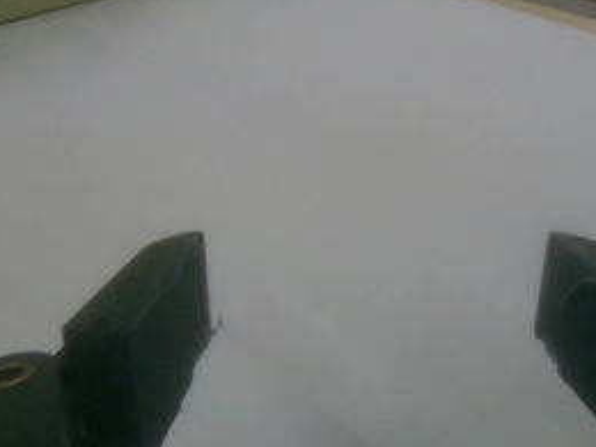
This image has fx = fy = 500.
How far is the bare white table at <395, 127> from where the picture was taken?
0.275 m
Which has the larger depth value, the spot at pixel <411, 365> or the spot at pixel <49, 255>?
The spot at pixel <49, 255>
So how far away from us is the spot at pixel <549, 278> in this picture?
0.090 m
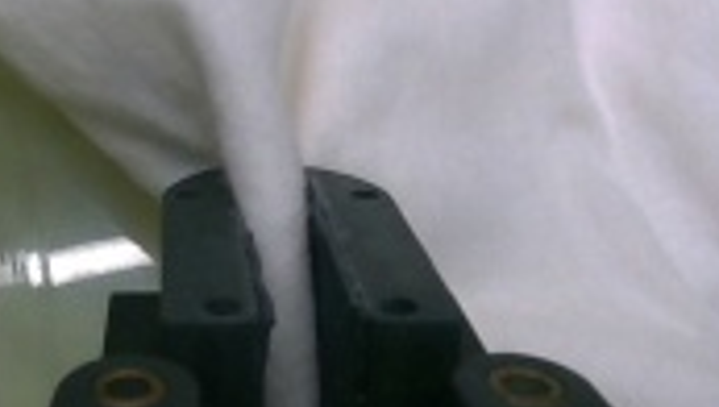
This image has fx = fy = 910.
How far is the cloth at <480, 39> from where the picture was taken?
0.141 m
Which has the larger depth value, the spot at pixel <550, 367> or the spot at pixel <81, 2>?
The spot at pixel <81, 2>
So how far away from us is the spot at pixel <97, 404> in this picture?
0.067 m
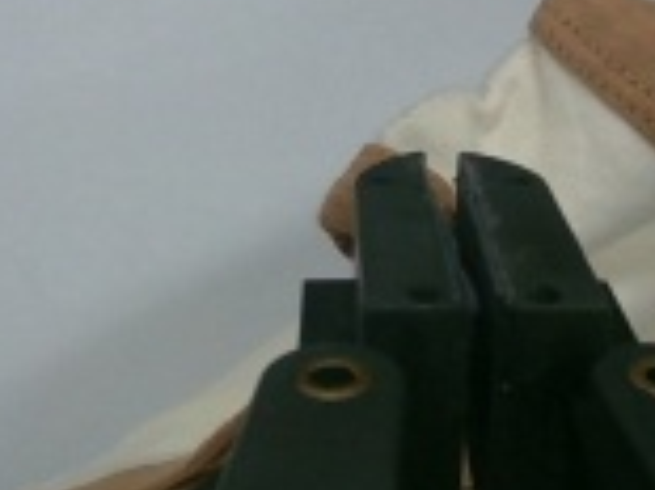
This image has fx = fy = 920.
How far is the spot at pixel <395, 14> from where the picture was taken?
0.317 m
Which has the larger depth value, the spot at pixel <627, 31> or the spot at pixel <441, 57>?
The spot at pixel <441, 57>
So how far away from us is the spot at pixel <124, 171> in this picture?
0.259 m
